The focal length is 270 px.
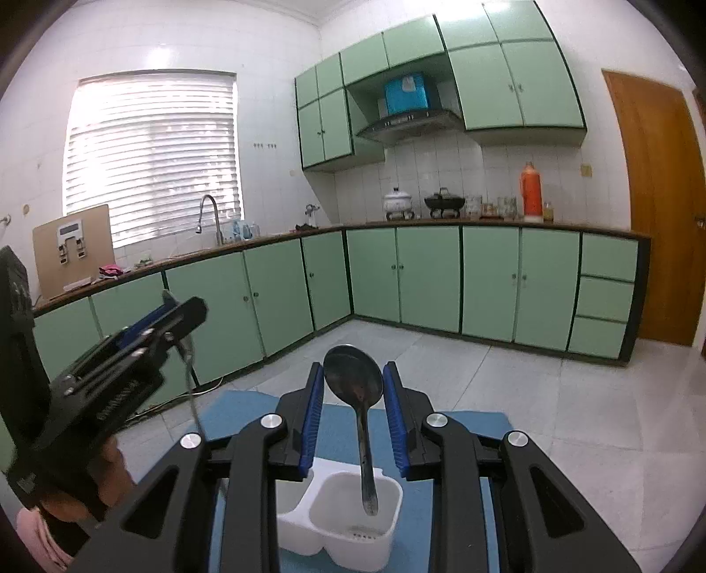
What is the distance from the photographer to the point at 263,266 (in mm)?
1582

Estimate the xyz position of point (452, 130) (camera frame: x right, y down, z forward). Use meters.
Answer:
(0.779, -1.327, 1.712)

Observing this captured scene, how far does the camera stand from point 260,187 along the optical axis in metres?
2.053

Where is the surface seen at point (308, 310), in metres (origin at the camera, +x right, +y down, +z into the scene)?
(-0.315, 0.076, 1.920)

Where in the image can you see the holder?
(349, 520)

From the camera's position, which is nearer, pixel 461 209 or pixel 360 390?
pixel 360 390

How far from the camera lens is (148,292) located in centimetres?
108.2

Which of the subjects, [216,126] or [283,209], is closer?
[216,126]

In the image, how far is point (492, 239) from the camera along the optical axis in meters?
1.379

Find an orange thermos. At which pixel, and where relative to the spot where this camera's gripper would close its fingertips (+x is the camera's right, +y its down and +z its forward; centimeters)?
(532, 192), offset (99.6, -63.7, 105.3)

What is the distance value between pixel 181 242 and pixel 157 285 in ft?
2.130

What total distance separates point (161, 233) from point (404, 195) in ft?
5.899

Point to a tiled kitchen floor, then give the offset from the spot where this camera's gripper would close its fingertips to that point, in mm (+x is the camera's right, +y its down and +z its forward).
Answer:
(552, 406), offset (930, 459, 816)

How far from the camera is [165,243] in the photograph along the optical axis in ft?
5.007

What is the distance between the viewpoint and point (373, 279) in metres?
2.059

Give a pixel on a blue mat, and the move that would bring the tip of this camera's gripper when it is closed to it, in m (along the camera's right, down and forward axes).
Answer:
(247, 410), offset (-0.212, 0.185, 0.355)

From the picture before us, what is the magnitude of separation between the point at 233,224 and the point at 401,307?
4.727 ft

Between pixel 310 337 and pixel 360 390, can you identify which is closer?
pixel 360 390

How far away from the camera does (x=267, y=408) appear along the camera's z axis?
0.490 metres

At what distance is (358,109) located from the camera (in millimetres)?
1894

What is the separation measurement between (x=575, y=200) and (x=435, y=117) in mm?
1136
